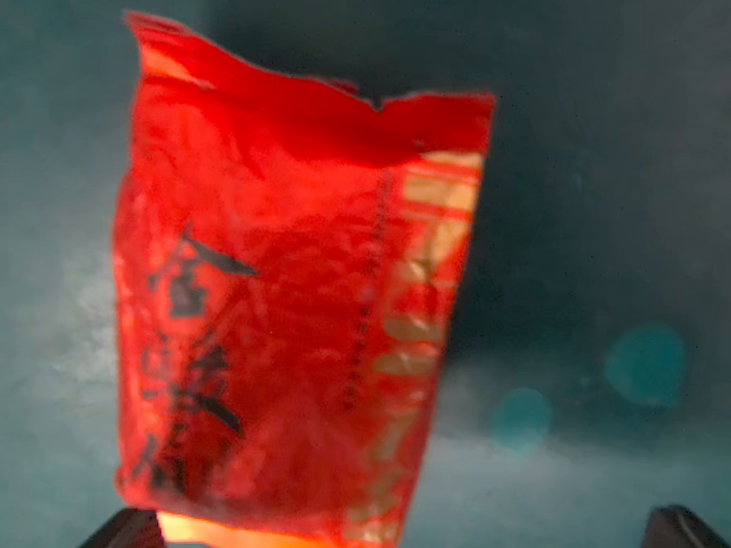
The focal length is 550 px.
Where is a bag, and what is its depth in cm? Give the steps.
Location: (294, 197)
Endpoints: (116, 280), (442, 348)
Apparent span = sqrt((442 - 116)^2 + (348 - 280)^2) = 333 px
Actual span ≈ 5.3 cm
Distance = focal length * actual span / apparent span = 550 * 5.3 / 333 = 8.8 cm
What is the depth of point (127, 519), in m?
0.09
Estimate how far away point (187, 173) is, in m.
0.08
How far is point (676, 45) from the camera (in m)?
0.10
